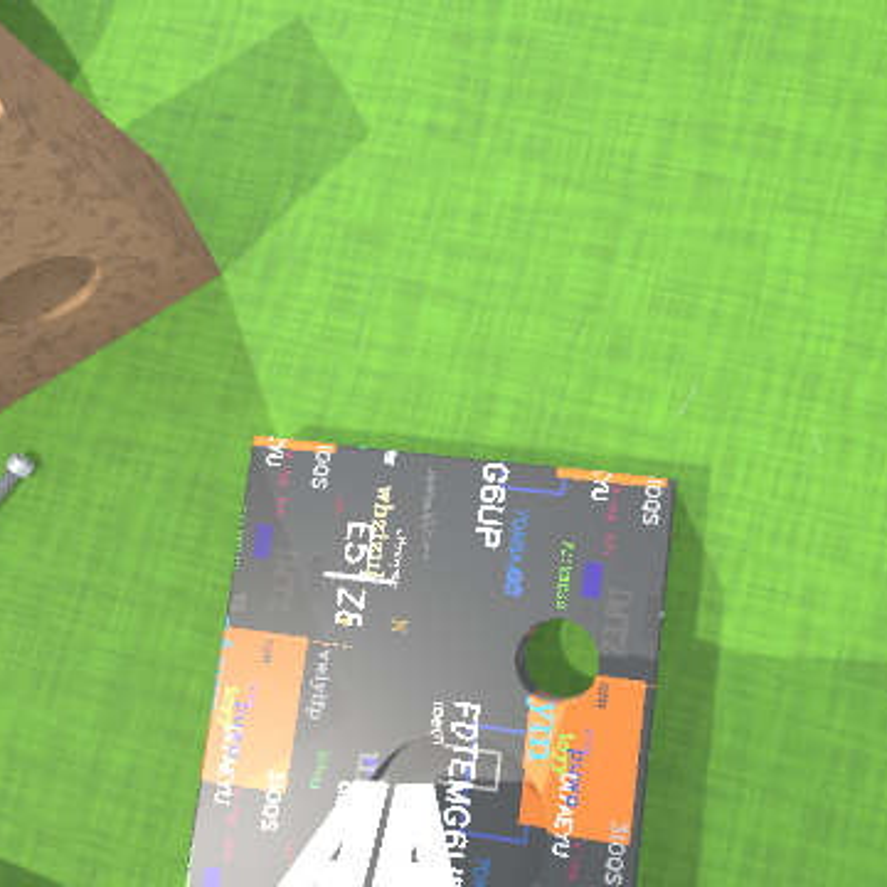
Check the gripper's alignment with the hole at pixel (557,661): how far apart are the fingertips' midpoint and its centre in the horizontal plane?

approx. 2.4 cm

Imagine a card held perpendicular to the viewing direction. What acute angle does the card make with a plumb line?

approx. 75°

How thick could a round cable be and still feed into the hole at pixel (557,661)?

approx. 1.4 cm

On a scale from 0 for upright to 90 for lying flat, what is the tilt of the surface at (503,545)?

approx. 90°

